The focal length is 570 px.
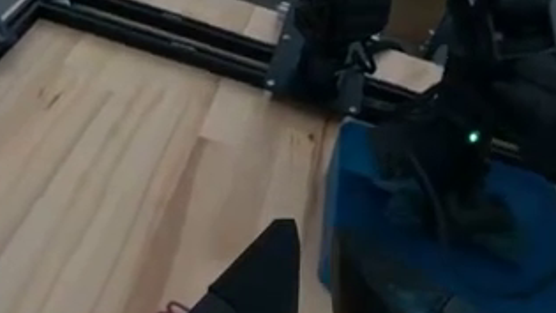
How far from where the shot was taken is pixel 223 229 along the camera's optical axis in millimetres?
580

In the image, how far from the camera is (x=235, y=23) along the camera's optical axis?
83.5 centimetres

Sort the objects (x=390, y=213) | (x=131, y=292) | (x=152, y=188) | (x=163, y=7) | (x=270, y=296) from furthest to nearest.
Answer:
1. (x=163, y=7)
2. (x=390, y=213)
3. (x=152, y=188)
4. (x=131, y=292)
5. (x=270, y=296)

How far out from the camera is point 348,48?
0.718m

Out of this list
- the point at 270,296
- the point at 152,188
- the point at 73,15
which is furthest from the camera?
the point at 73,15

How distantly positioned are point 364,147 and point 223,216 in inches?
7.80

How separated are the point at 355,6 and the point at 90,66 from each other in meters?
0.327

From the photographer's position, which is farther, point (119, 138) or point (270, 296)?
point (119, 138)

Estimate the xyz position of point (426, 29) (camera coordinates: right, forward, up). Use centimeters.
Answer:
(66.4, 256.9, 57.0)

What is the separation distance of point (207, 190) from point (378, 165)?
0.608 ft

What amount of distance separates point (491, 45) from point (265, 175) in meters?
0.284

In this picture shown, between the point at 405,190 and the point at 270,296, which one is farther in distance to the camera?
the point at 405,190

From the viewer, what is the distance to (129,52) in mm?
736

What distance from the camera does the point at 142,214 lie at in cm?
56.7

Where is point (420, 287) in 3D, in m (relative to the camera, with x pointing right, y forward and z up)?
(0.020, 0.079, -0.018)

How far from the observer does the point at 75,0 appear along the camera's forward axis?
2.487ft

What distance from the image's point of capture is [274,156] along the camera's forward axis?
2.194 feet

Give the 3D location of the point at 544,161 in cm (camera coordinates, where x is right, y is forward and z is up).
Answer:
(21.3, 45.9, -0.4)

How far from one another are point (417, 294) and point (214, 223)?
51.6cm

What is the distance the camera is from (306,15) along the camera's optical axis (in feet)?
2.290

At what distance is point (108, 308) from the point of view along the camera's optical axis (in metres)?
0.491

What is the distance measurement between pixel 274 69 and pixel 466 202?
0.321 metres

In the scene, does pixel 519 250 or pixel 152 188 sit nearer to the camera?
pixel 152 188
